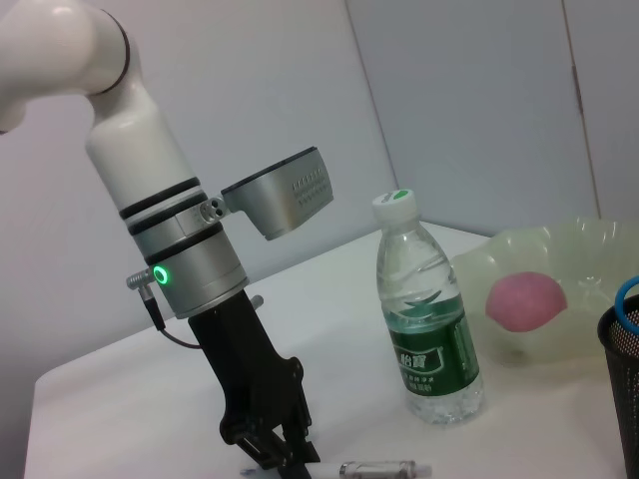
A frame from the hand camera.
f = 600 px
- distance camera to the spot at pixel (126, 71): 391 millimeters
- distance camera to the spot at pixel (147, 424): 600 millimeters
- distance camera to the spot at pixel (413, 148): 897 millimeters
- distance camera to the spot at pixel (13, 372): 824 millimeters
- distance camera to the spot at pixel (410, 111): 864 millimeters
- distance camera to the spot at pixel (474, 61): 706 millimeters
